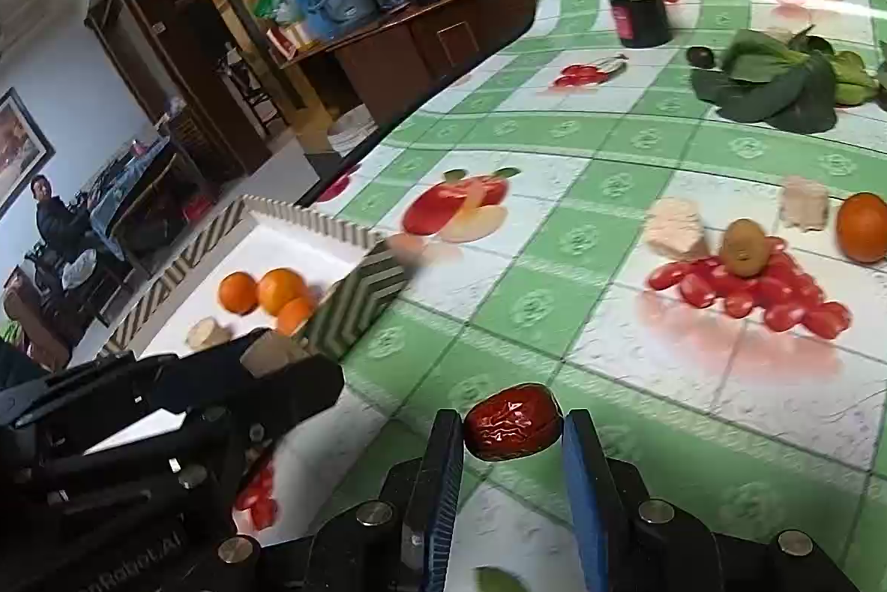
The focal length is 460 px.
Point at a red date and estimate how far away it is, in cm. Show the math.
Position in the image: (513, 422)
Opposite edges: (503, 389), (522, 458)
Apparent span = sqrt((522 - 503)**2 + (458 - 389)**2) = 72 px
Real span ~ 1.9 cm
Distance = focal length * real span / apparent span = 460 * 1.9 / 72 = 12.1 cm
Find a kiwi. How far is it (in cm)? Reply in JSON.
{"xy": [744, 246], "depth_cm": 17.8}
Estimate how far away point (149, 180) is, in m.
2.798
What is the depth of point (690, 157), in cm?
25.8
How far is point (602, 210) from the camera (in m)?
0.255
